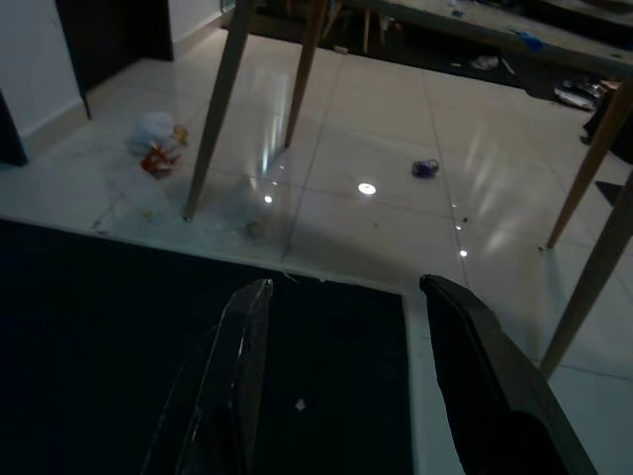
Q: Let me know whether the spot at pixel [87, 233] is farther from the camera than 60cm. Reply YES or NO.
A: YES
Q: Let me know whether the spot at pixel [543, 248] is farther from the camera than 180cm. Reply YES or NO.
A: NO
Q: Let me know whether the spot at pixel [128, 206] is farther from the camera than 300cm. Reply YES or NO.
A: NO
Q: Let me know whether the spot at pixel [470, 340] is farther from the camera than 14cm. Reply YES or NO.
A: NO
Q: Let me know whether the spot at pixel [305, 174] is farther from the camera than 200cm. Reply YES or NO.
A: NO
Q: Let me know whether the spot at pixel [171, 267] is farther from the camera than 50cm. Reply YES or NO.
A: YES
Q: Looking at this photo, what's the depth of the spot at pixel [237, 237], in cm?
A: 111.7cm
Q: Report the point-to-point distance between the spot at pixel [87, 233] and the spot at pixel [543, 248]. (Unit: cm)
A: 134.8cm
